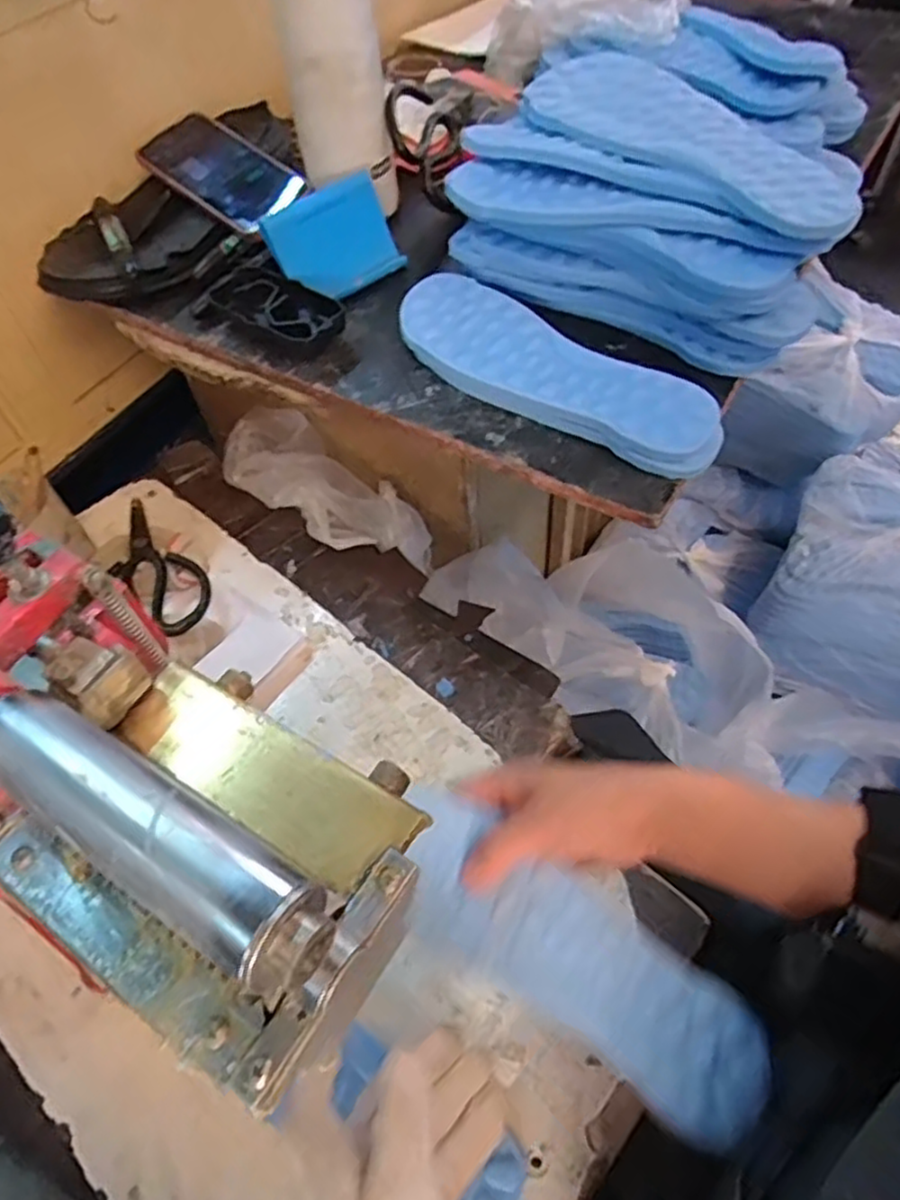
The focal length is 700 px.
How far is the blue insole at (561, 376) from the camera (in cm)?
49.1
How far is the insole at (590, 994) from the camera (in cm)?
35.7
